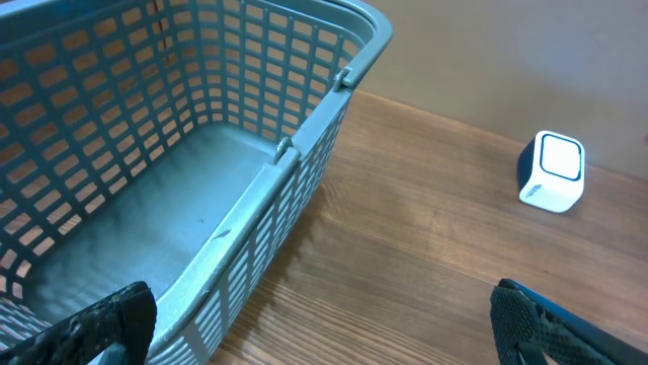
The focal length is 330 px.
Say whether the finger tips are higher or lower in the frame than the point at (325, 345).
Higher.
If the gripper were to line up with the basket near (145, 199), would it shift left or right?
left
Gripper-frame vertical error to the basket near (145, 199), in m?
Down by 0.153m.
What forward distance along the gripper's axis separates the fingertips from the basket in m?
Approx. 0.336m.
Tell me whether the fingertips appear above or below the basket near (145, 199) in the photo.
Below.
